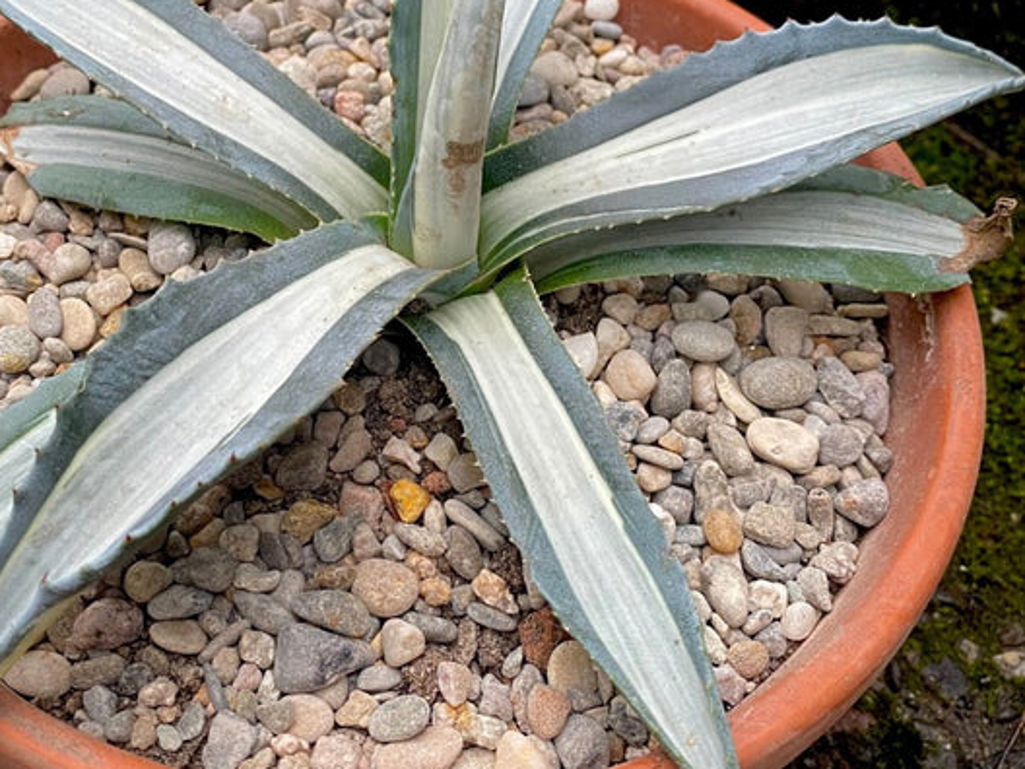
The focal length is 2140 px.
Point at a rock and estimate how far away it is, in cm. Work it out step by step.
Position in the image: (315, 657)
Opposite edges: (276, 661), (373, 653)
Span in pixels = √((373 - 276)² + (661 - 653)²) = 97 px
Actual span ≈ 2.2 cm
Distance from the camera = focal length · actual span / span in pixels = 2140 · 2.2 / 97 = 48.5 cm
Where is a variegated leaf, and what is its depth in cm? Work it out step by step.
Position in the image: (730, 127)
Opposite edges: (482, 208), (1010, 65)
Span in pixels = √((1010 - 482)² + (208 - 65)²) = 547 px
Actual span ≈ 13.7 cm
Distance from the camera = focal length · actual span / span in pixels = 2140 · 13.7 / 547 = 53.6 cm
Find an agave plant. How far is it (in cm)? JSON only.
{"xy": [404, 251], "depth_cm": 52.6}
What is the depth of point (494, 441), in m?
0.493
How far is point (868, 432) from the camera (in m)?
0.540
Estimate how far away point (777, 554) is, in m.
0.517
